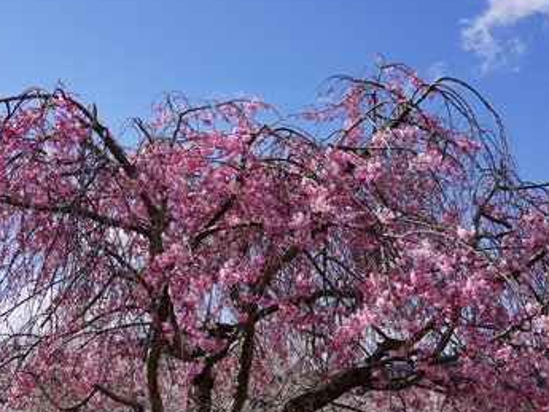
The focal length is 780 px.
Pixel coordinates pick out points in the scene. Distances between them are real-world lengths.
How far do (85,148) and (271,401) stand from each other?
136 inches

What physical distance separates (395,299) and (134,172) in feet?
8.15

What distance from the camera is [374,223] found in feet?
19.3

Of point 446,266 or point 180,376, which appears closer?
point 446,266

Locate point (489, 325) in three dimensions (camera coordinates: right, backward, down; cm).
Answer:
(160, -576, 89)

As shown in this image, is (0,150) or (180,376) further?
(180,376)

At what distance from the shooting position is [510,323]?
5.64 meters

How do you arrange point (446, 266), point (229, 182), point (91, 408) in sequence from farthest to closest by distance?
point (91, 408), point (229, 182), point (446, 266)

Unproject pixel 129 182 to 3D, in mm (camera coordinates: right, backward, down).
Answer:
(-1144, -6182, -185)

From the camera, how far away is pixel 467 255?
516 centimetres

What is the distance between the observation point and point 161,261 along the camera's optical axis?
5.65 meters

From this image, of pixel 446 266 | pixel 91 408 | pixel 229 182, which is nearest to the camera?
pixel 446 266

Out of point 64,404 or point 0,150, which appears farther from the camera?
point 64,404

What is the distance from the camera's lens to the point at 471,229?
540 centimetres

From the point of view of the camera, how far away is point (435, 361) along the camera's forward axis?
5.83 metres

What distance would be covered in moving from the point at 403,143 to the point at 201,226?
193cm

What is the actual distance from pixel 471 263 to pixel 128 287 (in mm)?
2543

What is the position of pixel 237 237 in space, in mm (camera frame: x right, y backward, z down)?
(-300, -6375, 263)

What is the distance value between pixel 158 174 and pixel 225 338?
1605 mm

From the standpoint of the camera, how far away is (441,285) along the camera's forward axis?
548cm

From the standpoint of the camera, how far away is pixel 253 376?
8406 millimetres

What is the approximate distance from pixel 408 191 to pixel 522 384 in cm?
206

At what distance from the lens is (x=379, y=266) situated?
6.01 meters
